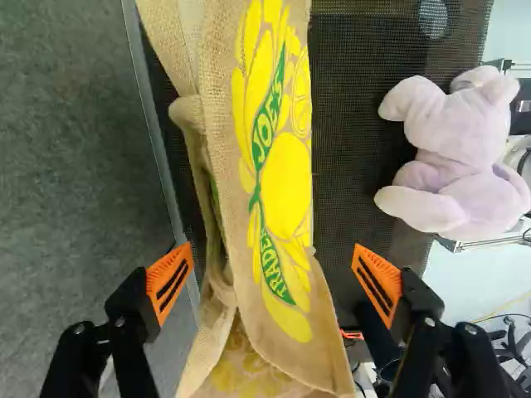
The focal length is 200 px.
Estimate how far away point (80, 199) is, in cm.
22.0
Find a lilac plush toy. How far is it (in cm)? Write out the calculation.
Location: (460, 195)
Edge pixels: (441, 89), (456, 239)
Apparent span = √((456 - 441)² + (239 - 89)²) = 151 px
Physical span ≈ 24.5 cm
Distance from the camera = focal length × physical span / apparent span = 200 × 24.5 / 151 = 32.5 cm
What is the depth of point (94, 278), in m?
0.233
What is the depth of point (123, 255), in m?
0.281
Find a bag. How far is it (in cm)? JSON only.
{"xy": [268, 342], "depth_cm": 18.2}
